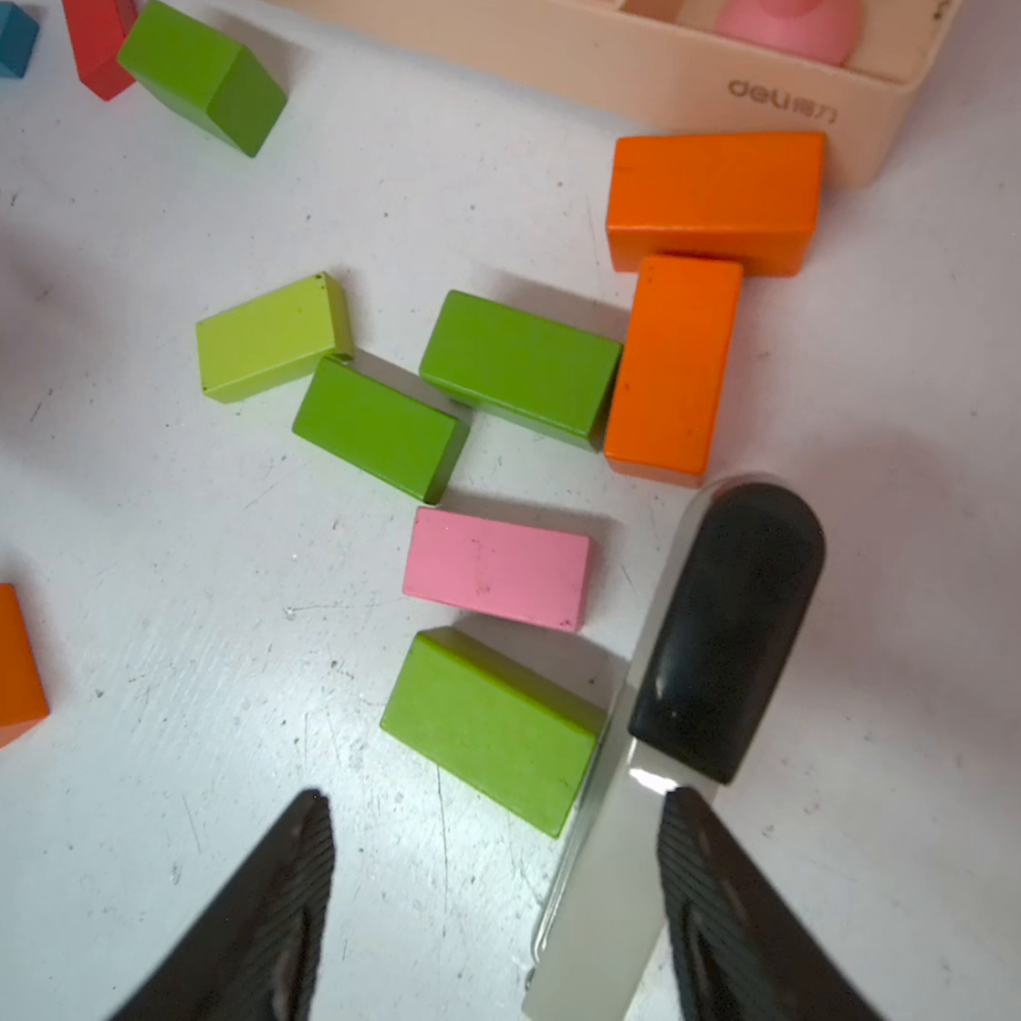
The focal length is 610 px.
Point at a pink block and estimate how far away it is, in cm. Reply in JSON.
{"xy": [496, 567], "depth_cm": 20.0}
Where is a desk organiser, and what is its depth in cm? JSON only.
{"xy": [603, 68], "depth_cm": 20.0}
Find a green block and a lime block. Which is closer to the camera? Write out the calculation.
Green block: at (489, 732), depth ≈ 18.1 cm
Lime block: at (273, 335), depth ≈ 23.6 cm
Depths: 18.1 < 23.6
Closer to the camera: green block
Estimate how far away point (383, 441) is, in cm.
21.7
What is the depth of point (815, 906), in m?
0.175
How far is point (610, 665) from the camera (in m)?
0.200
